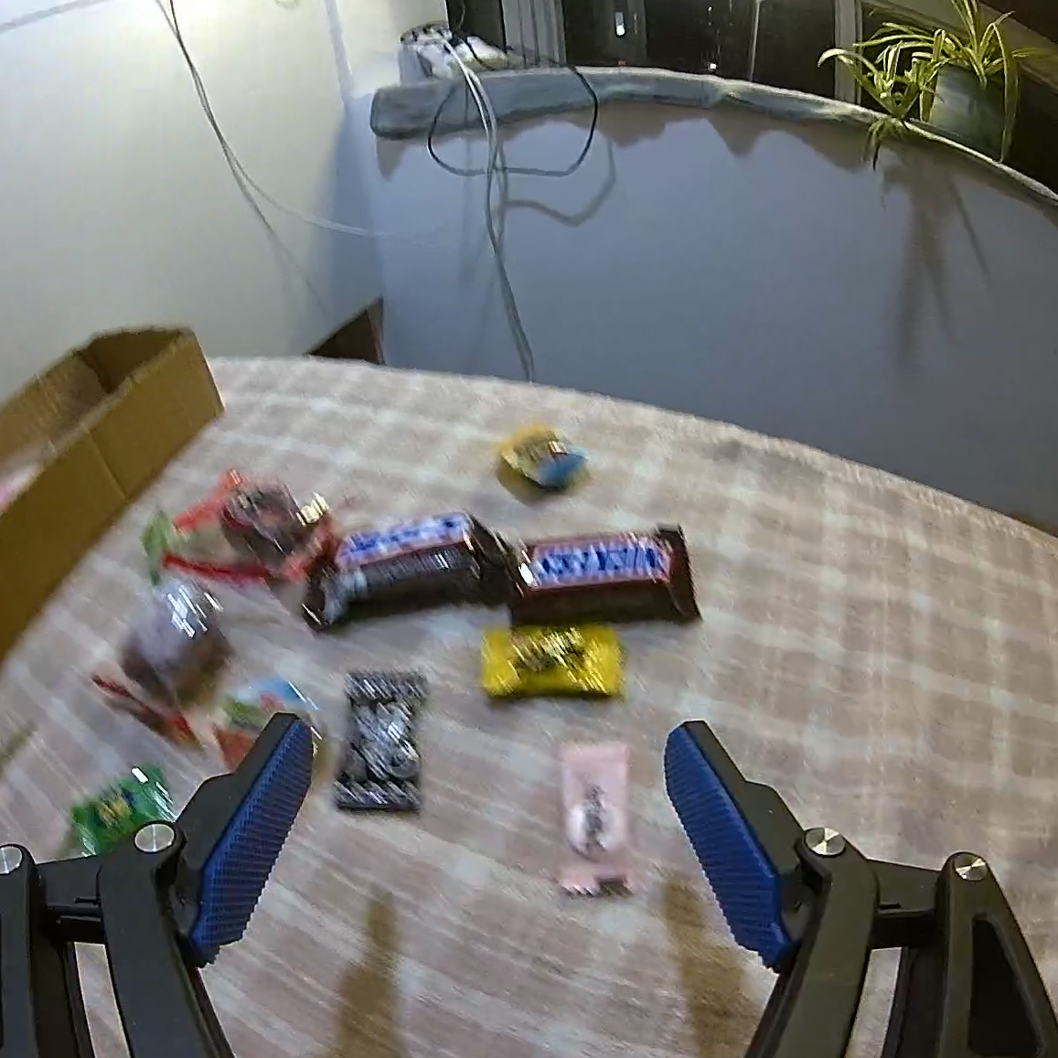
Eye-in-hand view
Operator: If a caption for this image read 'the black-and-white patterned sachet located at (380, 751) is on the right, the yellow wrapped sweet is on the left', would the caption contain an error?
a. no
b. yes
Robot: b
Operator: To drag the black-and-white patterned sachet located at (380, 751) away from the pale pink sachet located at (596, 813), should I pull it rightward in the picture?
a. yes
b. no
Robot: b
